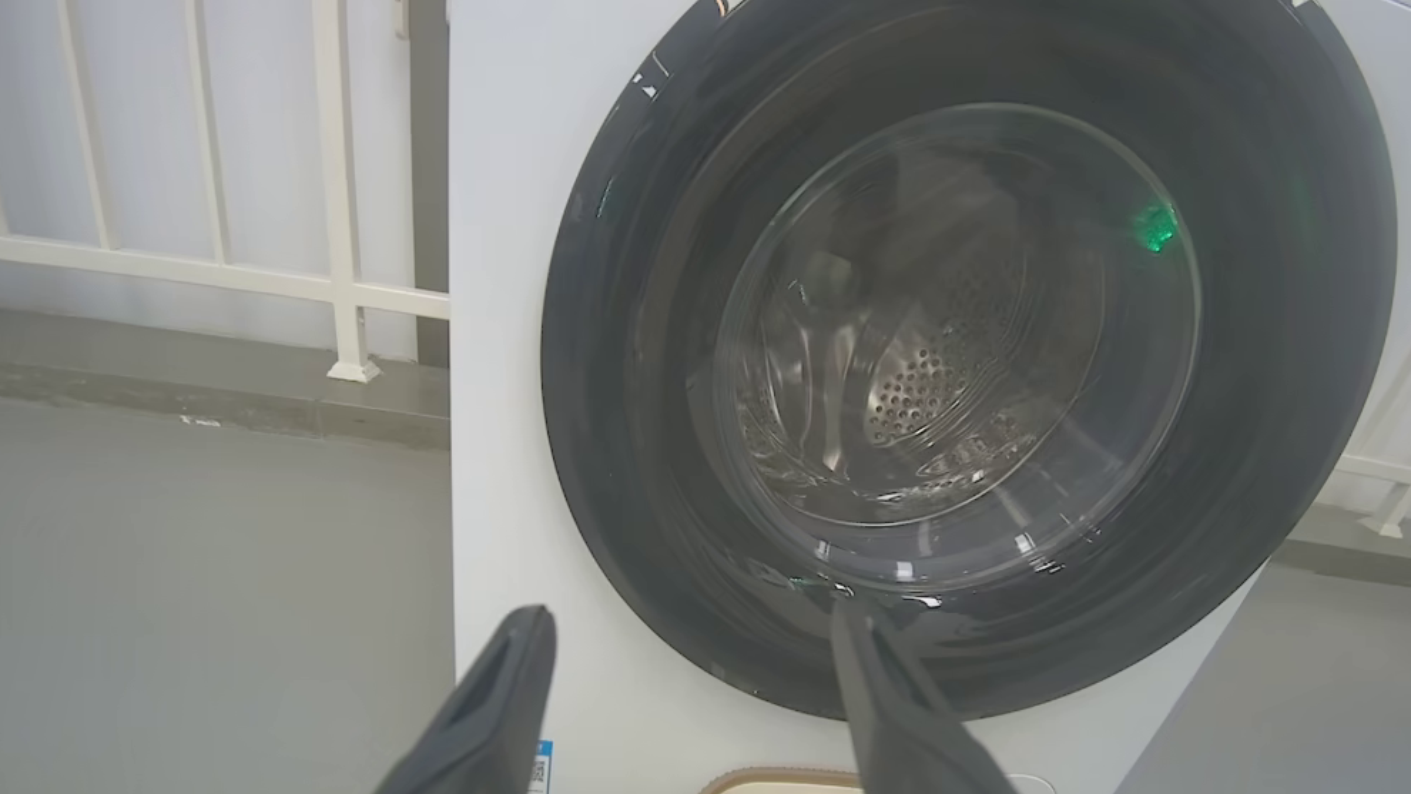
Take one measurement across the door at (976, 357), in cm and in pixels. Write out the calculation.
Physical span ≈ 45.8 cm
Opposite edges: (542, 357), (1378, 357)
Apparent span = 1378 − 542 = 836 px
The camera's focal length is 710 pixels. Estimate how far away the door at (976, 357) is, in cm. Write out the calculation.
Distance = focal length × physical span / apparent span = 710 × 45.8 / 836 = 38.9 cm
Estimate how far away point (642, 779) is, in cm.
57.3
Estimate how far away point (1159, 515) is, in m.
0.45
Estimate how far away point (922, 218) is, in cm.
40.5
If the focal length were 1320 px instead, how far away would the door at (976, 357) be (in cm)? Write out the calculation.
Distance = focal length × physical span / apparent span = 1320 × 45.8 / 836 = 72.3 cm
